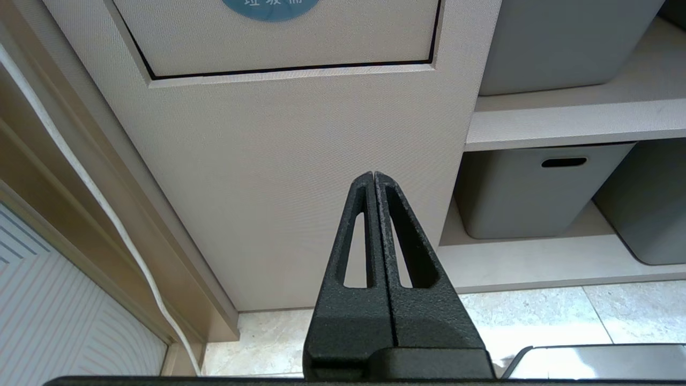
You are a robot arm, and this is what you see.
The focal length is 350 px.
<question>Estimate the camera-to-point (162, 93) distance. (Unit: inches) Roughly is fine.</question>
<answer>~14 inches</answer>
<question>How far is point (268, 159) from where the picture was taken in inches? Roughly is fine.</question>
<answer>~17 inches</answer>
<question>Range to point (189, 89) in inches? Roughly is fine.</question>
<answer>~14 inches</answer>
